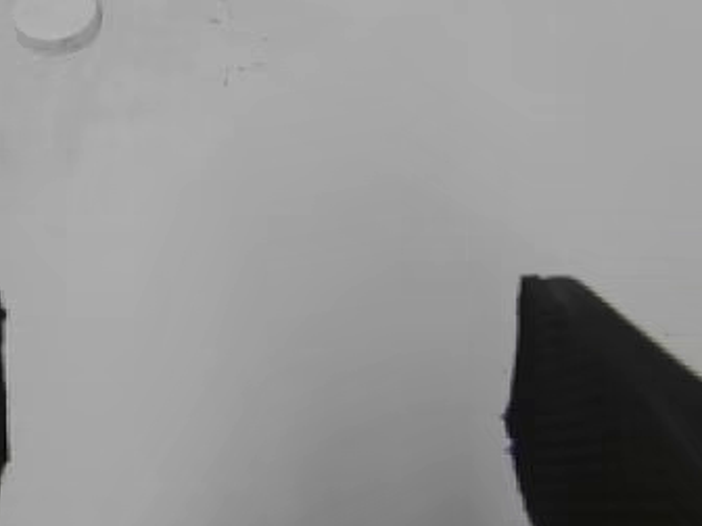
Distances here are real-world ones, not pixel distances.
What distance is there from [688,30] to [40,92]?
0.960ft

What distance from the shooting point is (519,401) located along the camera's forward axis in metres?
0.123

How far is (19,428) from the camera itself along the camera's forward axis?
361mm

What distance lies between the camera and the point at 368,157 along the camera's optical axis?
0.427 metres

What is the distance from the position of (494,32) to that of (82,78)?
0.616 ft

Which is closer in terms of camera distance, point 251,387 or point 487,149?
point 251,387

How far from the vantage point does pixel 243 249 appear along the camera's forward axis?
40.2 cm

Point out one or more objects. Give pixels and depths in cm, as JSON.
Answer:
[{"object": "cap", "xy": [59, 17], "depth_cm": 45.6}]

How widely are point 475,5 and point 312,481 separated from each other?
23.8cm

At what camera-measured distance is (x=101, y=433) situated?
1.185 ft

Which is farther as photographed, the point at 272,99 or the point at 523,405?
the point at 272,99

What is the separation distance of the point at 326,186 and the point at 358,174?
0.015 m

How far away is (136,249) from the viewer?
400mm

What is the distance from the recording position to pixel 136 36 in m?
0.458

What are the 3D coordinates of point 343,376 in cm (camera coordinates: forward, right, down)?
(37.6, -0.3, 4.0)

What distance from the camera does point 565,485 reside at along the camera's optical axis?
11.0 centimetres

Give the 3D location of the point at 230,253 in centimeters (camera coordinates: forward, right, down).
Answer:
(40.0, -4.7, -0.4)
